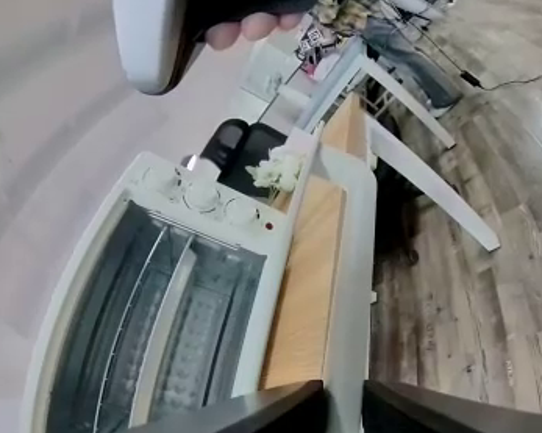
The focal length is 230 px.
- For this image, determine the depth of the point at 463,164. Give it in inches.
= 38.5
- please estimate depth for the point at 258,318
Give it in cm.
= 29.6
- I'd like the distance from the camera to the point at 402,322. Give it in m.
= 0.916
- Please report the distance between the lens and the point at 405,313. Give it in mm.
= 927
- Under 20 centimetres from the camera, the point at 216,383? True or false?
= false
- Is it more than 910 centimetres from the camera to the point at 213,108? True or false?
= false
